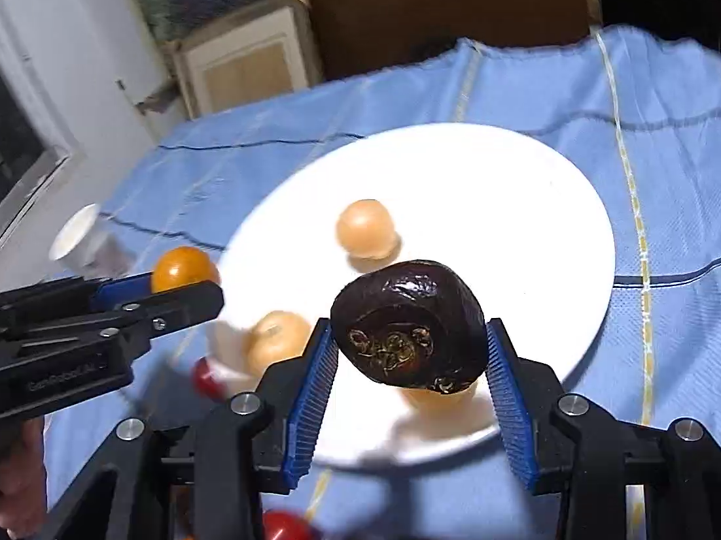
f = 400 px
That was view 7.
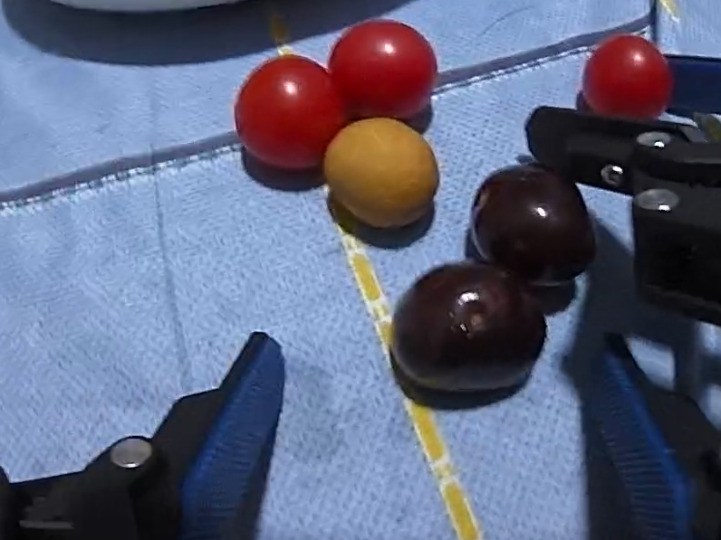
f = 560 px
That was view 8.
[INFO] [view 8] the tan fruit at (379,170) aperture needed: 29 millimeters
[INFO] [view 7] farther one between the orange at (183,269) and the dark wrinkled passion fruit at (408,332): the orange
